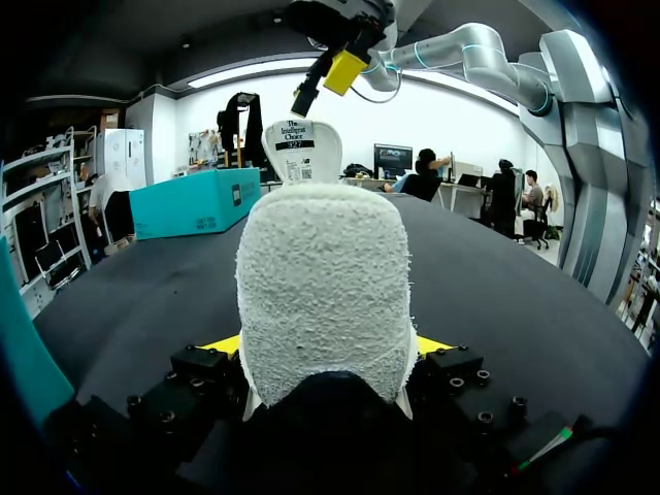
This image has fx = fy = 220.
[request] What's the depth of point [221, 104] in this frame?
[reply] about 2.5 metres
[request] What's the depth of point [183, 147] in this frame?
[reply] about 2.7 metres
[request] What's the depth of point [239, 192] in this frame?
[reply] about 0.5 metres
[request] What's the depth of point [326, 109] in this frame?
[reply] about 2.7 metres
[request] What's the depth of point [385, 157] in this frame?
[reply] about 2.9 metres
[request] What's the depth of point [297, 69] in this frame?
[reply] about 2.3 metres
